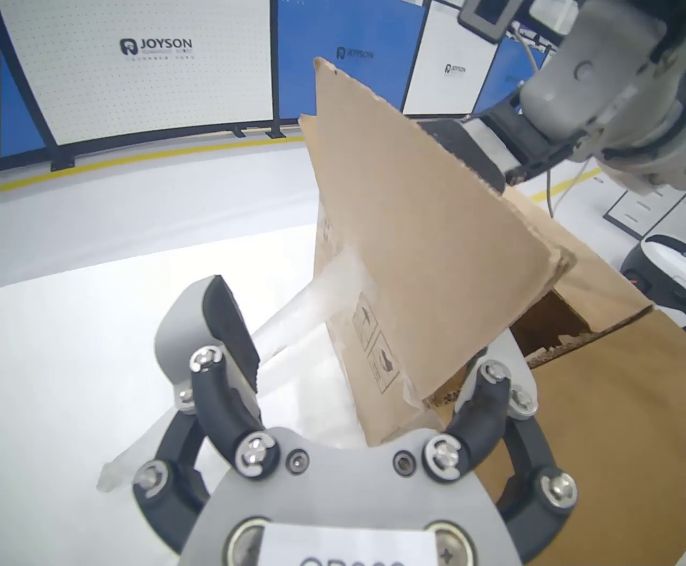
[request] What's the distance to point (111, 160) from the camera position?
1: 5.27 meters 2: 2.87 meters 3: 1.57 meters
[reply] 3
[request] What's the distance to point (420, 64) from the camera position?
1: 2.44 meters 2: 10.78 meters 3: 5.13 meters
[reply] 1
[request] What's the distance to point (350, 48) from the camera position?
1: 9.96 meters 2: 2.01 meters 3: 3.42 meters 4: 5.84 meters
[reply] 2
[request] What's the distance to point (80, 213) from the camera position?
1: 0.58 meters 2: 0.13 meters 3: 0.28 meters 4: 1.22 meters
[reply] 4
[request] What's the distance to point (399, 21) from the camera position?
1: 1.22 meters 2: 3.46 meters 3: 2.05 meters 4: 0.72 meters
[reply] 3
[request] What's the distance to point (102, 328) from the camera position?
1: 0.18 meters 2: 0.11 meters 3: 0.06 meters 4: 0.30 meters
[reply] 4
